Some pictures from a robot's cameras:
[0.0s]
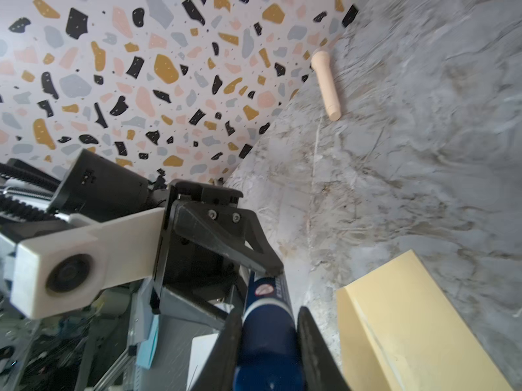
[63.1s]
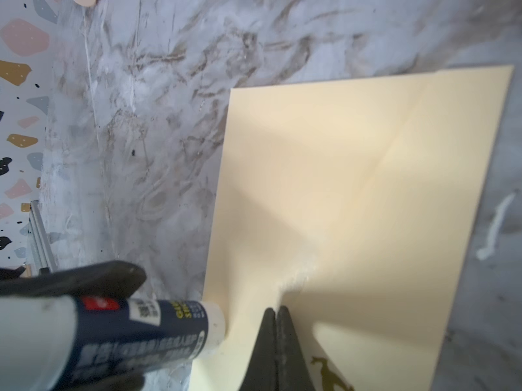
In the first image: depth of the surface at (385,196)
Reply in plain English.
About 13.8 in.
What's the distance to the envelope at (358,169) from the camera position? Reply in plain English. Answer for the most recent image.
The envelope at (358,169) sits about 3.1 in away.
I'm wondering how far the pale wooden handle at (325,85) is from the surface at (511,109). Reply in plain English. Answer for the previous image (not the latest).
It comes to 13.0 in.
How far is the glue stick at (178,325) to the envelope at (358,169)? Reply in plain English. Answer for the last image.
~3.6 in
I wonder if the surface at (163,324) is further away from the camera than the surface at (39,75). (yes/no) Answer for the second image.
No.
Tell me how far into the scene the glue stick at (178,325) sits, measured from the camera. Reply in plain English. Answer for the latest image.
3.7 in.
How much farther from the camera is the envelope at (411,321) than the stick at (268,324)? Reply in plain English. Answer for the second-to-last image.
Around 7.3 in, I think.
